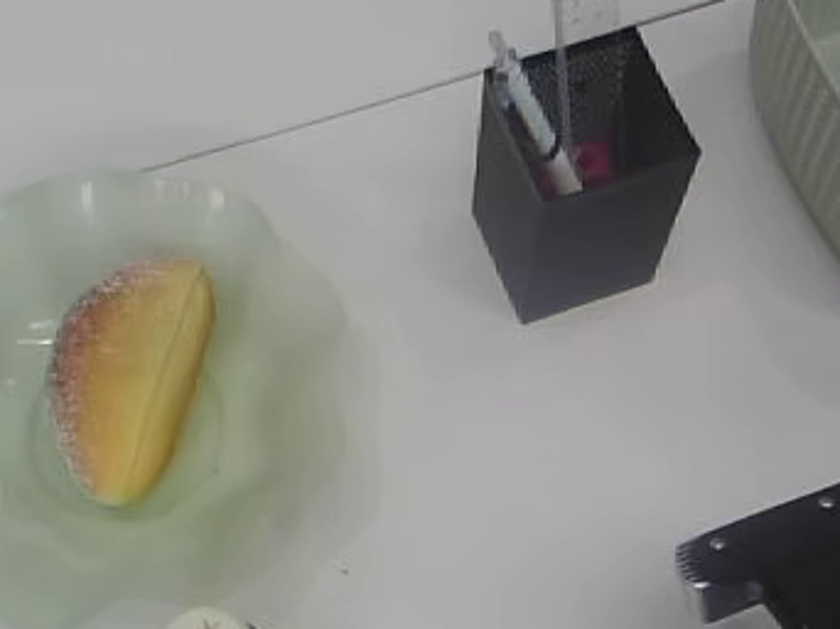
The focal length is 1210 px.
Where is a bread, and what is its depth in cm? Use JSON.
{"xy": [133, 340], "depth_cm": 52.4}
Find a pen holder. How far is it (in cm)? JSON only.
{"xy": [566, 249], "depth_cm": 53.7}
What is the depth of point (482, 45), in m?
0.663
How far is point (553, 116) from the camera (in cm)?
55.1
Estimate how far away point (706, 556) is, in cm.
41.4
